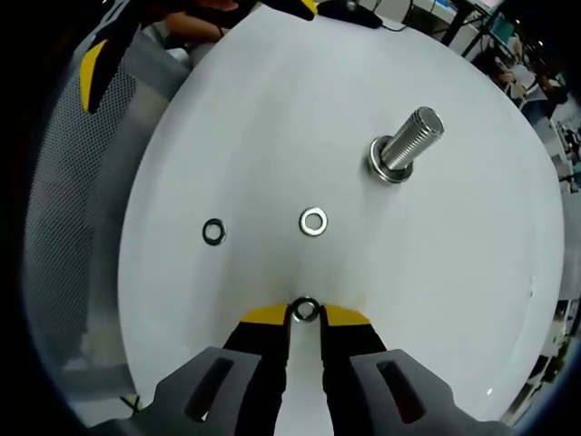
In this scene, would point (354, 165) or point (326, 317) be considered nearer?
point (326, 317)

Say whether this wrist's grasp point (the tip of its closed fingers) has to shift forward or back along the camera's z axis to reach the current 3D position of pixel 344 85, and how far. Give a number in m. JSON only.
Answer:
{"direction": "forward", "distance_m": 0.018}

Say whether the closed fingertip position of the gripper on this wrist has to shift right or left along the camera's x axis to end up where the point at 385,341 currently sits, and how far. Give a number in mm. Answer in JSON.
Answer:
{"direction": "right", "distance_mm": 64}

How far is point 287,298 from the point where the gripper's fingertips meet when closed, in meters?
0.016

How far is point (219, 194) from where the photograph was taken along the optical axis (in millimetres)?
132

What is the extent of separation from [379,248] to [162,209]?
171mm

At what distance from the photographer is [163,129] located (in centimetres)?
14.2

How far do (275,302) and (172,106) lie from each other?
0.704 ft

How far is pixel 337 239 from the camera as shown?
0.127 meters

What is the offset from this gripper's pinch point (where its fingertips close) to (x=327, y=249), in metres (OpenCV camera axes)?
(0.016, -0.044, 0.000)

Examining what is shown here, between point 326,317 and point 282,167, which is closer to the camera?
point 326,317

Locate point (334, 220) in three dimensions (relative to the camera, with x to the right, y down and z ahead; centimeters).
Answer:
(2.5, -0.1, 12.8)

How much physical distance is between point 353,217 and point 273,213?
0.054 metres

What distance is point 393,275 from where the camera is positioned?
123 millimetres

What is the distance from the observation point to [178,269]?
0.411 ft

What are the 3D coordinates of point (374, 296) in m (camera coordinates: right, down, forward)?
(0.054, 0.052, 0.121)

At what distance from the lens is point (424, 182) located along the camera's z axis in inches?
5.16

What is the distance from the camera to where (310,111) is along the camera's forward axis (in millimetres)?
140

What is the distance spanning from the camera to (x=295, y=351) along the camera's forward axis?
11.7 centimetres

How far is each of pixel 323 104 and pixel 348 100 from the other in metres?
0.024

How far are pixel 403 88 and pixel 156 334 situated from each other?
1.127ft

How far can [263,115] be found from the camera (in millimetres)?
140

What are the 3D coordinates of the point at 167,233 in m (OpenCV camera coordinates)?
(-0.103, 0.009, 0.129)

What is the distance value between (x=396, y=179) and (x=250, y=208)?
0.102m

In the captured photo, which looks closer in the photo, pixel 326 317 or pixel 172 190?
pixel 326 317
